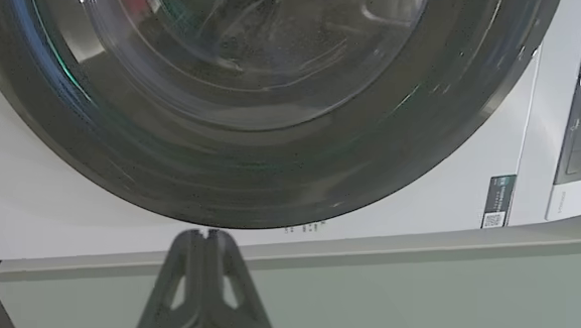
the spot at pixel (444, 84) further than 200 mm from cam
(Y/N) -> Y.
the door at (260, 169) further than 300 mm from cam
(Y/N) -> Y.
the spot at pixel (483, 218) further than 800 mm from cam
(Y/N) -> N.
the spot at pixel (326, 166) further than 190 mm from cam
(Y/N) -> Y.
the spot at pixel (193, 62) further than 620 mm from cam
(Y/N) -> N.
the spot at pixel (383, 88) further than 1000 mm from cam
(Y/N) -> N.
